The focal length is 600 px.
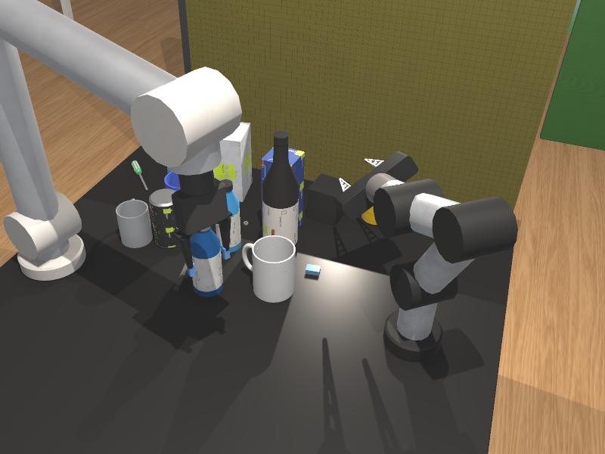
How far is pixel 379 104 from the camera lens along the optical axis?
5.758 ft

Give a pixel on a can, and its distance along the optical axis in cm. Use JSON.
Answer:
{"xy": [163, 218], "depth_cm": 129.7}

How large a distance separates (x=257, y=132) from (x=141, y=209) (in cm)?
68.9

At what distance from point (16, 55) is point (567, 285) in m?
2.357

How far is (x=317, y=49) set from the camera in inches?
67.86

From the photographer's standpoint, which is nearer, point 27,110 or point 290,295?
point 27,110

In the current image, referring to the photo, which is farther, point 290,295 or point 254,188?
point 254,188

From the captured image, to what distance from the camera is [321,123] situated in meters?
1.860

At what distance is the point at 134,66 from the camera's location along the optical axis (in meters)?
0.819

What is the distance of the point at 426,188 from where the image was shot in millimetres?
957

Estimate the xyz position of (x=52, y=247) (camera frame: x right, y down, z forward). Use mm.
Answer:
(-517, 43, 1243)

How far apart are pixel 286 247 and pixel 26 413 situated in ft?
1.828

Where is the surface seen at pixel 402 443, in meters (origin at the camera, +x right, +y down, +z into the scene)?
(0.164, 0.353, 0.982)

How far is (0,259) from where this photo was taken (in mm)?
2648

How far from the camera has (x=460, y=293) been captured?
1264 mm

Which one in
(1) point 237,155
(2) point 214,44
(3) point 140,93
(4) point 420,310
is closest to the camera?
(3) point 140,93

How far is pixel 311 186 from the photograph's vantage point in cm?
141.4

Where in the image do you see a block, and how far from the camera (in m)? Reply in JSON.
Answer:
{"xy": [312, 269], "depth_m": 1.294}

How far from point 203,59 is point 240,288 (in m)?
0.914

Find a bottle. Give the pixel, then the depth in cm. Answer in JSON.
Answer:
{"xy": [206, 262], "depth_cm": 117.9}
